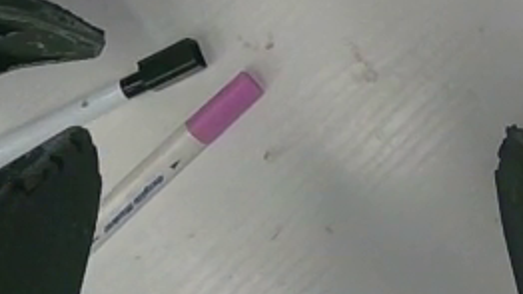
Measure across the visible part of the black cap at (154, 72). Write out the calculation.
Actual span: about 3.6 cm
Edges: (121, 87), (201, 51)
Span in the image = sqrt((201 - 121)^2 + (87 - 51)^2) = 88 px
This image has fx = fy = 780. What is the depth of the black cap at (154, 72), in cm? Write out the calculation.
Distance = focal length * actual span / span in the image = 780 * 3.6 / 88 = 31.9 cm
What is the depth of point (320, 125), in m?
0.301
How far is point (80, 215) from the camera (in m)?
0.137
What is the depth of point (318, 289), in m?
0.293
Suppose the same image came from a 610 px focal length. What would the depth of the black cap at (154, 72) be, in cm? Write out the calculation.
Distance = focal length * actual span / span in the image = 610 * 3.6 / 88 = 25.0 cm
